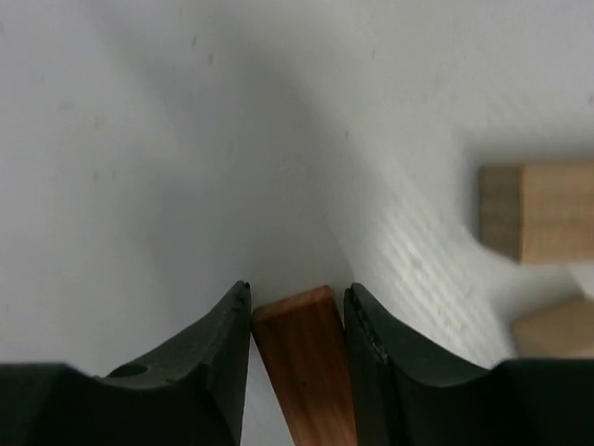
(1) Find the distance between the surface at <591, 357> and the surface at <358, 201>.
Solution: 8.4cm.
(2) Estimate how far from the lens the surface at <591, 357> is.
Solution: 11.9cm.
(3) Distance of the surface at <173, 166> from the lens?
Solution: 14.4cm.
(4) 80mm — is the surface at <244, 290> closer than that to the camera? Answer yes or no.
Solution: No.
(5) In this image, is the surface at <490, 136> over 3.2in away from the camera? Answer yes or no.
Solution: Yes.
